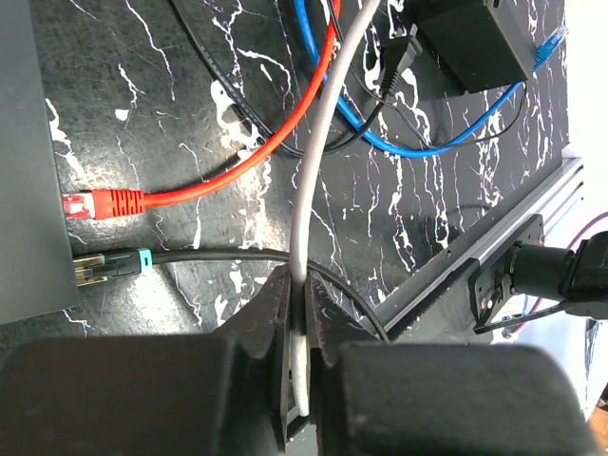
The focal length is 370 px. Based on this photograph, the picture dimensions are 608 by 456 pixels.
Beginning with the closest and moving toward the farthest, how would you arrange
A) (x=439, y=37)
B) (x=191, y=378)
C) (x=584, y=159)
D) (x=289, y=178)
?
(x=191, y=378) < (x=289, y=178) < (x=439, y=37) < (x=584, y=159)

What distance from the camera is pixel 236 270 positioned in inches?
9.00

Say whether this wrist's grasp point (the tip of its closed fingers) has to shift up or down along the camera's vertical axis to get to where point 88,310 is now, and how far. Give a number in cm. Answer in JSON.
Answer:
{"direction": "down", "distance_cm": 1.9}

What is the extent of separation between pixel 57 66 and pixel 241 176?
103mm

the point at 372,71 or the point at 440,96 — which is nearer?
the point at 372,71

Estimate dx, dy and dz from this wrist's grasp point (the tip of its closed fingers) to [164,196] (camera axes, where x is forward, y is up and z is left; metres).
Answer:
(0.033, 0.037, 0.067)

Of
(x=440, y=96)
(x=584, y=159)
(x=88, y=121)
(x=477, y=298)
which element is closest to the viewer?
(x=88, y=121)

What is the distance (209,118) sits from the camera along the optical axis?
20.8 centimetres

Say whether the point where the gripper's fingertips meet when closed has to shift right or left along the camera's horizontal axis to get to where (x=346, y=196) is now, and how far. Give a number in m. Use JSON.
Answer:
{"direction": "right", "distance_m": 0.033}

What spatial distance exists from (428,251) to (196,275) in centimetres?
23.6

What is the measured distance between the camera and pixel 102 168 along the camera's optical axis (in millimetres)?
177

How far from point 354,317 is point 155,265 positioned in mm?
139

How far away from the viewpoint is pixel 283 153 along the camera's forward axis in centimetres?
24.2

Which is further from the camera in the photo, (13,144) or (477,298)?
(477,298)

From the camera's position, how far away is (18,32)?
5.24 inches

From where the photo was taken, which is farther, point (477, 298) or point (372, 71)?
point (477, 298)

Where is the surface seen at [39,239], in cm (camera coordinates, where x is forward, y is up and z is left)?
(14.3, -0.3, 10.4)

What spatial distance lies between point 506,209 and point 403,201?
221 mm

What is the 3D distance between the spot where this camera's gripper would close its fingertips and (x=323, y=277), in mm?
124

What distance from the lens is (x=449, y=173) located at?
371 millimetres

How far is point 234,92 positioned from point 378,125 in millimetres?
131

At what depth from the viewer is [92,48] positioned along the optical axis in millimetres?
169

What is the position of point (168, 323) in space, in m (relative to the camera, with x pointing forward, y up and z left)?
(0.204, -0.051, 0.076)

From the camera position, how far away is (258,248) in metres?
0.237

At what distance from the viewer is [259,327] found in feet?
0.285

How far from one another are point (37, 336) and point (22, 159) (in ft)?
0.270

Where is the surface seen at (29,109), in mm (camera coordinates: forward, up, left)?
(137, 46, 103)
